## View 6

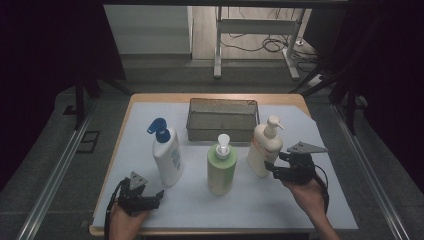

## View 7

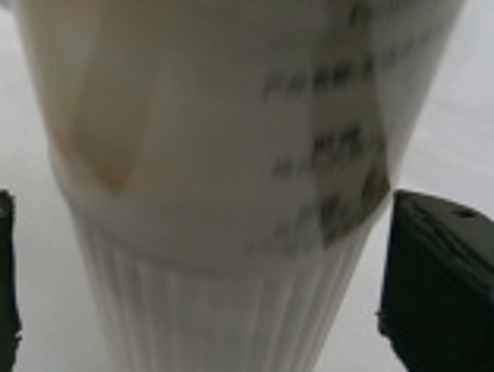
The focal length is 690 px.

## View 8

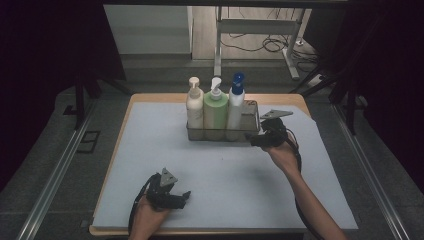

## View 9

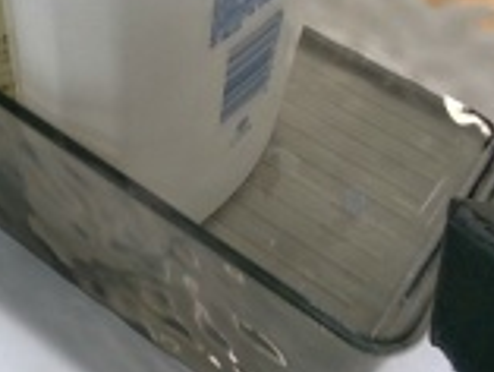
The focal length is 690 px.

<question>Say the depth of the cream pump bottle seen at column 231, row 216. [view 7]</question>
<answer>The cream pump bottle seen at column 231, row 216 sits about 10.1 cm away.</answer>
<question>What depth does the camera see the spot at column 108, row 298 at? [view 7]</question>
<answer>It's about 13.3 cm away.</answer>
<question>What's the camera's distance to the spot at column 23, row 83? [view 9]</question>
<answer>Estimated at 15.7 cm.</answer>
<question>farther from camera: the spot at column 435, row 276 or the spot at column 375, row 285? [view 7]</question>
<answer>It's the spot at column 375, row 285.</answer>
